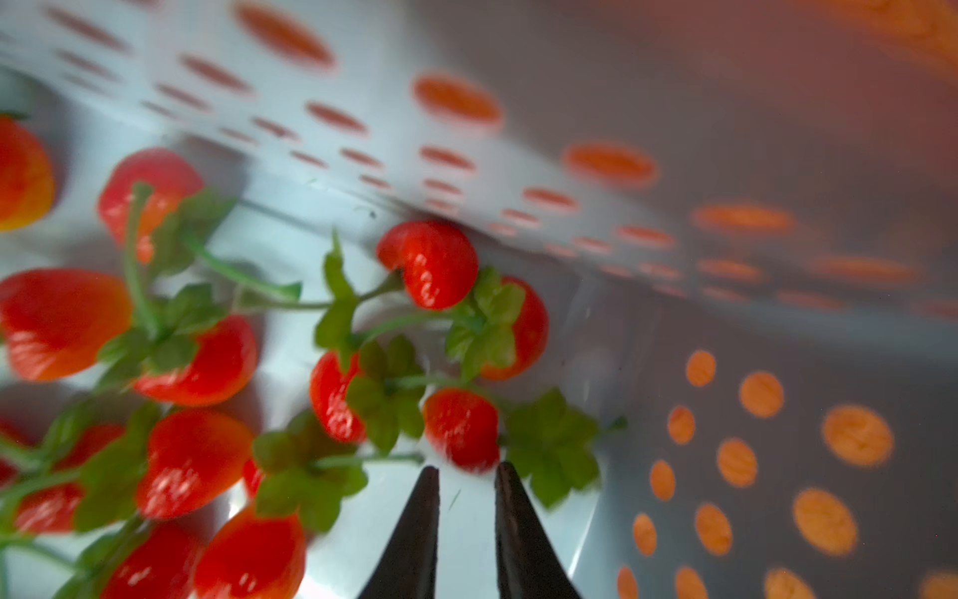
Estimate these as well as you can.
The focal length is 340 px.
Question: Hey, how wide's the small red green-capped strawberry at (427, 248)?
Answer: 2.6 cm

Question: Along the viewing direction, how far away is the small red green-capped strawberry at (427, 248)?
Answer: 9.1 cm

